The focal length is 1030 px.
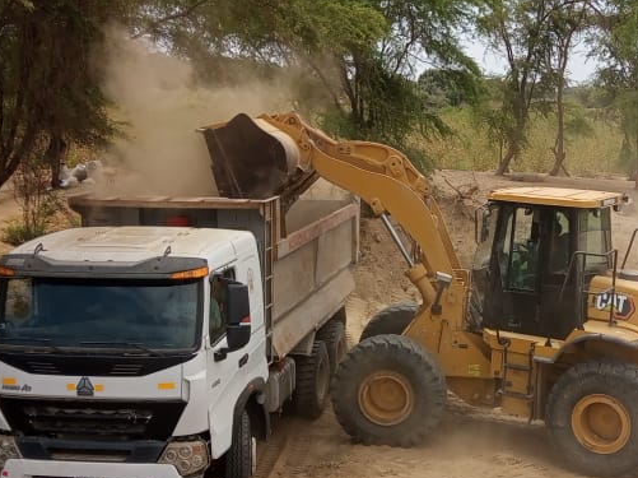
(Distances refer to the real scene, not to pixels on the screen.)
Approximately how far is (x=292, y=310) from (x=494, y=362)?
2.18m

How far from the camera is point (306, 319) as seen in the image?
11216mm

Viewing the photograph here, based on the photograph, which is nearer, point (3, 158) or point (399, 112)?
point (3, 158)

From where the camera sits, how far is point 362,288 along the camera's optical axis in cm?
1887

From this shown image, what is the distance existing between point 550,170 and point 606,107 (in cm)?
448

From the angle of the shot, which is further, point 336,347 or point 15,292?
point 336,347

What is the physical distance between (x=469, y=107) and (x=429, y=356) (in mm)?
17329

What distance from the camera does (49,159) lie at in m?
14.6

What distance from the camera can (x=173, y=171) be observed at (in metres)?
12.3

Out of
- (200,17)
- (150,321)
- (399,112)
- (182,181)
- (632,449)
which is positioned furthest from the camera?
(399,112)

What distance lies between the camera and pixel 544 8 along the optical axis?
1103 inches

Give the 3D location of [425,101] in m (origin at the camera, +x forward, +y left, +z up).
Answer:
(21.94, -2.30, 2.94)

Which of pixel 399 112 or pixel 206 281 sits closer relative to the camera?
pixel 206 281

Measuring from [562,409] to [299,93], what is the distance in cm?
1097

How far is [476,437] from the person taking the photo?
11.0 m

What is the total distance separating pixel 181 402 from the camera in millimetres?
7784

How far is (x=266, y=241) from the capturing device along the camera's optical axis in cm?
969

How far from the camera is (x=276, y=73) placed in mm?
17925

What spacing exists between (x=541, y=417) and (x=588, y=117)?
22.3 meters

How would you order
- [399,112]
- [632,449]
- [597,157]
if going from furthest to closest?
[597,157], [399,112], [632,449]

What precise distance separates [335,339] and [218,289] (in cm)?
481

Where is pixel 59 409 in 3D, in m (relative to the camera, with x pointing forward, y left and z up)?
(7.92, 1.93, -1.28)

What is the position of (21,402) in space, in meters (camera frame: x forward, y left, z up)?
(7.95, 2.21, -1.23)
